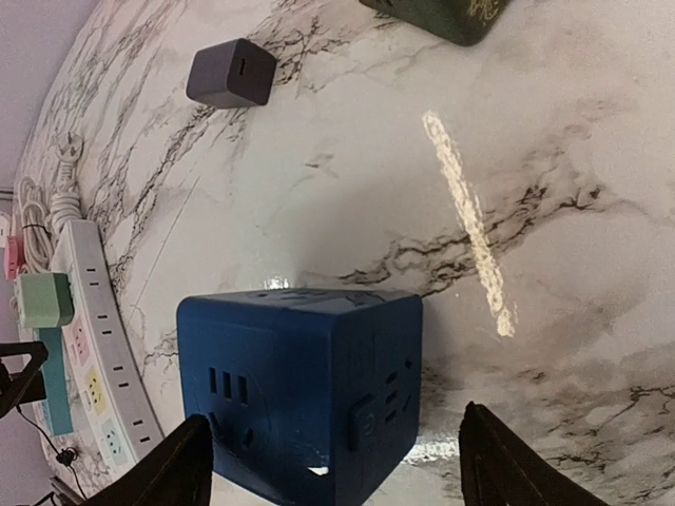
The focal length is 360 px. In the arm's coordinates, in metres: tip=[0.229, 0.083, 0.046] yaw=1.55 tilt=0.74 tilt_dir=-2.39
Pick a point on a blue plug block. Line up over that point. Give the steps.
Blue plug block: pixel (301, 376)
Where the gripper would land: (333, 434)
Offset right in the image ≈ 0.001 m
Offset up in the image ≈ 0.021 m
Image right, in the arm's axes = (cos(yaw), sin(yaw)) = (cos(1.55), sin(1.55)) = (0.021, 1.000)
Image up, in the arm's axes = (-sin(yaw), cos(yaw)) = (-1.000, 0.021)
Move = offset right × image right + offset up × image up = 0.001 × (0.021, 1.000) + 0.021 × (-1.000, 0.021) = (-0.021, 0.001) m
Goal = tip + move = (0.229, 0.083) + (-0.021, 0.001) = (0.208, 0.084) m
Length of the move = √((-0.021)² + 0.001²) = 0.021 m
Already lined up (within 0.02 m)? 0.021 ≥ 0.02, so no
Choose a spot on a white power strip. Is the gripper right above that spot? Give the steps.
White power strip: pixel (124, 427)
Where the gripper would land: (333, 434)
Offset right in the image ≈ -0.180 m
Offset up in the image ≈ -0.062 m
Image right, in the arm's axes = (cos(yaw), sin(yaw)) = (cos(1.55), sin(1.55)) = (0.021, 1.000)
Image up, in the arm's axes = (-sin(yaw), cos(yaw)) = (-1.000, 0.021)
Move = offset right × image right + offset up × image up = -0.180 × (0.021, 1.000) + (-0.062) × (-1.000, 0.021) = (0.058, -0.181) m
Goal = tip + move = (0.229, 0.083) + (0.058, -0.181) = (0.287, -0.098) m
Length of the move = √(0.058² + (-0.181)²) = 0.190 m
Lined up (within 0.02 m)? 0.190 ≥ 0.02, so no
